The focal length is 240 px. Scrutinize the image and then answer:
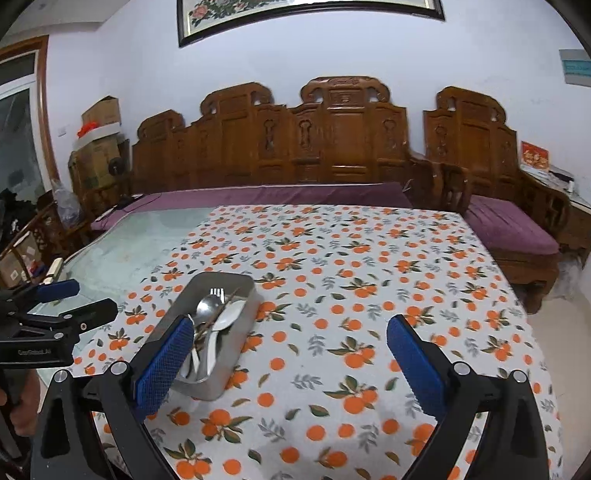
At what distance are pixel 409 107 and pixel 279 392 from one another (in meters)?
1.481

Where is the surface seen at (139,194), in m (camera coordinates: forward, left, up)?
(1.705, 1.329, 0.407)

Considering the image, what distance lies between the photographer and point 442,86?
100.0cm

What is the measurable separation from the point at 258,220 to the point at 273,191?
0.606m

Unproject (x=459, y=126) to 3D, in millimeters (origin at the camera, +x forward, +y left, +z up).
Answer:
(1044, -964, 682)

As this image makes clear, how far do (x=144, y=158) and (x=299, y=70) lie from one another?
54.84 inches

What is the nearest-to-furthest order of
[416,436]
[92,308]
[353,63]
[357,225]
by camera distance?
[92,308]
[416,436]
[357,225]
[353,63]

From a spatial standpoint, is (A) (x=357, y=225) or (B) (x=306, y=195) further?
(B) (x=306, y=195)

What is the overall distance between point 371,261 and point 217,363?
0.361 meters

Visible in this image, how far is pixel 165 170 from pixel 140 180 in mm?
331

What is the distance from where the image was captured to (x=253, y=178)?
1.455 meters

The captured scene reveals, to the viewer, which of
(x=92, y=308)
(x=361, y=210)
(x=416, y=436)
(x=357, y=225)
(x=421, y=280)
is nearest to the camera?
(x=92, y=308)

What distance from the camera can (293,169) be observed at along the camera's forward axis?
1.380 metres

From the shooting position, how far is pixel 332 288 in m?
0.426

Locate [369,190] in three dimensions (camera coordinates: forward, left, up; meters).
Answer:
(1.188, -0.387, 0.262)

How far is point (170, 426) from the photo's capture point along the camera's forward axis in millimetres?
204

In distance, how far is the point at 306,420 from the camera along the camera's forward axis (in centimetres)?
22.2

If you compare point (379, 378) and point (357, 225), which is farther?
point (357, 225)

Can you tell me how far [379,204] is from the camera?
1032mm

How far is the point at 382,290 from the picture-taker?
0.407 m

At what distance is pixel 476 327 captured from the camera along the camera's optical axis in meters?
0.295

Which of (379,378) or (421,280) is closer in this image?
(379,378)

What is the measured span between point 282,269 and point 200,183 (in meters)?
1.331
